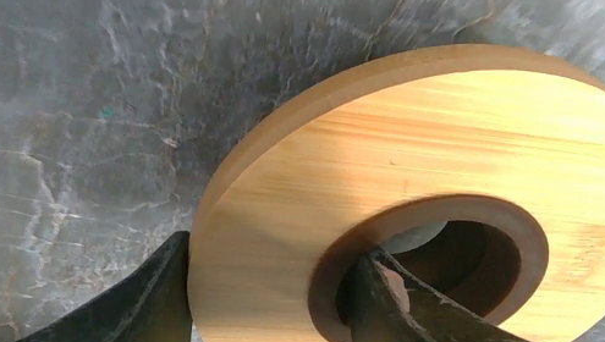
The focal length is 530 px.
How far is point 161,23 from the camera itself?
12.5 cm

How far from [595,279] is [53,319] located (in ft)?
0.568

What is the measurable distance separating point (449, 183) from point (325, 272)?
3.5 centimetres

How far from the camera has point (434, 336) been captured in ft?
0.254

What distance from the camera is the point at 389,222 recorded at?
11.9 cm

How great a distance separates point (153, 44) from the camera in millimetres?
128

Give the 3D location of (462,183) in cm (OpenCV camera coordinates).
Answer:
(3.4, 0.3, 11.5)

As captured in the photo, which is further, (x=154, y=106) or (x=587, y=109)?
(x=154, y=106)

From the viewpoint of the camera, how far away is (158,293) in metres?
0.096

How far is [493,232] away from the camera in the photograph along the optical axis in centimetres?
13.7

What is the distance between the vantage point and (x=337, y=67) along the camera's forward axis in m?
0.140

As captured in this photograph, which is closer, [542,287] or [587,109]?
[587,109]

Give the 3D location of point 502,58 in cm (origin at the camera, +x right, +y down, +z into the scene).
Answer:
(3.9, -2.2, 10.4)

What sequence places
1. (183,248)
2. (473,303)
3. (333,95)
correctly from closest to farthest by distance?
1. (333,95)
2. (183,248)
3. (473,303)

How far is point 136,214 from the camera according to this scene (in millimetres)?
160

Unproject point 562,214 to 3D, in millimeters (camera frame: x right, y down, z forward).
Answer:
(60, 10, 125)

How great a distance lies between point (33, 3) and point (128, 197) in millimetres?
61

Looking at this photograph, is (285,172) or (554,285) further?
(554,285)

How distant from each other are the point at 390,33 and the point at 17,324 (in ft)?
0.524

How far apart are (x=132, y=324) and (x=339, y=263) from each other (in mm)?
55

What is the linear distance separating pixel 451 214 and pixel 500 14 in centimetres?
5.6

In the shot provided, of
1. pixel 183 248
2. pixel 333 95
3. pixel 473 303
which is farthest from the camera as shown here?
pixel 473 303

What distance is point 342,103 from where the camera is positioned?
0.330 feet
